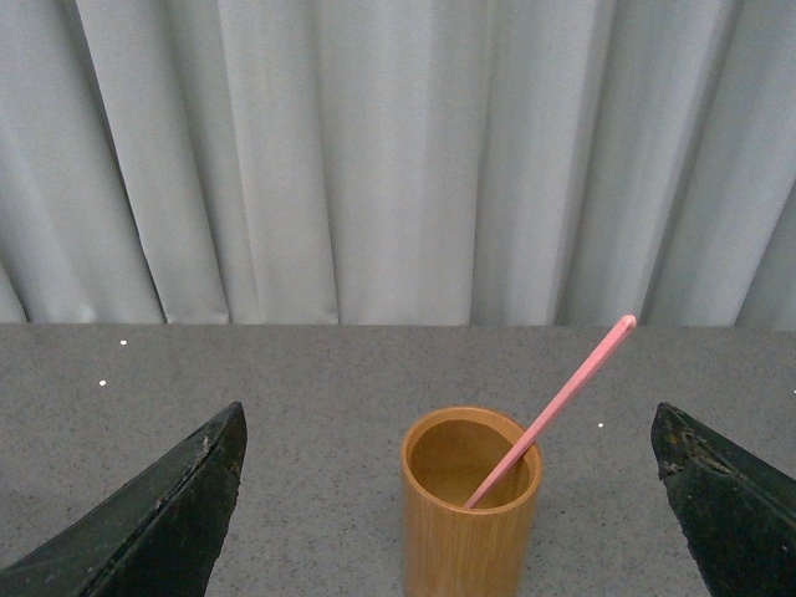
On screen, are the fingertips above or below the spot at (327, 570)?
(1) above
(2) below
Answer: (1)
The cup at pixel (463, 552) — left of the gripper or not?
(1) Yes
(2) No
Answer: (2)
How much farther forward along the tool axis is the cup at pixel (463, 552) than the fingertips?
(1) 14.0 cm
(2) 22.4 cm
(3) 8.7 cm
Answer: (3)
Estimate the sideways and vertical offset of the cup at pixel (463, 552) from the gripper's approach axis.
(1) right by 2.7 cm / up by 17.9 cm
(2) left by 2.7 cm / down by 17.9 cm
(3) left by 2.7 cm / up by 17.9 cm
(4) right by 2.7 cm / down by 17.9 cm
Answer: (4)
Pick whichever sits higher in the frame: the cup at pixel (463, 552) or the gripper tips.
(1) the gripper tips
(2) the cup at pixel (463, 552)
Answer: (1)
